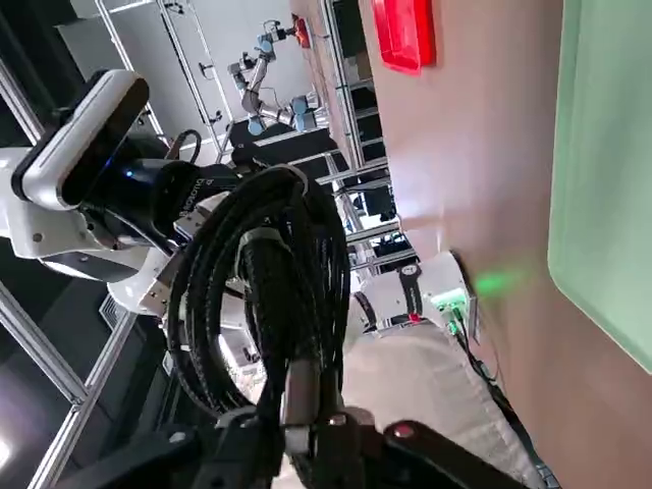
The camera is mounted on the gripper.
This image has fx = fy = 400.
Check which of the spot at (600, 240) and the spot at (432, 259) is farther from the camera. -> spot at (432, 259)
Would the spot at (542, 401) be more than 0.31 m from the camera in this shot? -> Yes
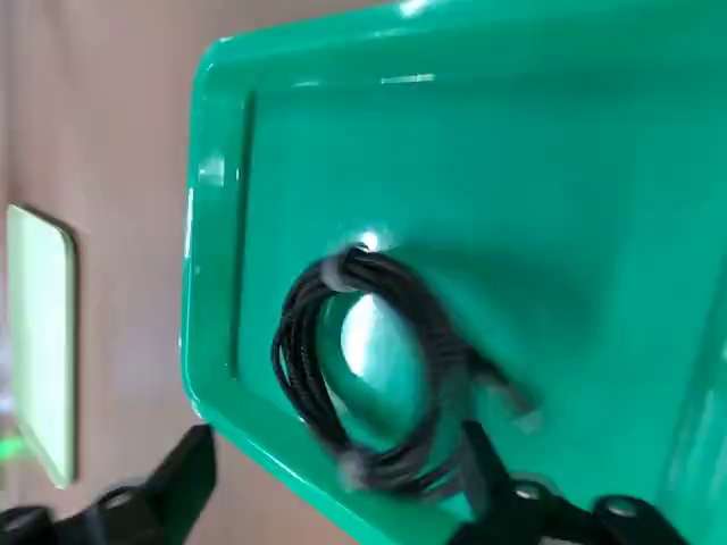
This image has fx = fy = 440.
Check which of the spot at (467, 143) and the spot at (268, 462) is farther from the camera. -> spot at (268, 462)
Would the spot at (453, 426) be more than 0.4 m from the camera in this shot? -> No
